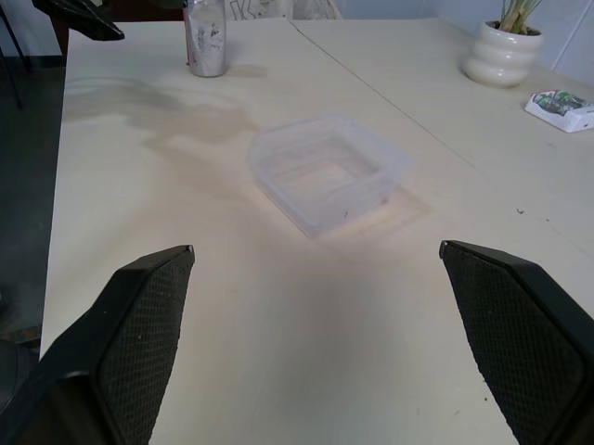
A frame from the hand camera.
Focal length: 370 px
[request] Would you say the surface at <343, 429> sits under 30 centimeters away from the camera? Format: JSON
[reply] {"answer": true}
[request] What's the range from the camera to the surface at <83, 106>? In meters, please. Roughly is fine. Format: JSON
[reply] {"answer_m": 0.42}
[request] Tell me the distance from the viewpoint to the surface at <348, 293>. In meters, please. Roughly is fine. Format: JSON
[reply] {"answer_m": 0.26}
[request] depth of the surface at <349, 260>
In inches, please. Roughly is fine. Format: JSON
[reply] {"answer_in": 11}
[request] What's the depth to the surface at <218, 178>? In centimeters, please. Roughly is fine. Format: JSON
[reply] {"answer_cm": 35}
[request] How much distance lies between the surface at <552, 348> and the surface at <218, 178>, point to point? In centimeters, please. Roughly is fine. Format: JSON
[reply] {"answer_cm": 31}
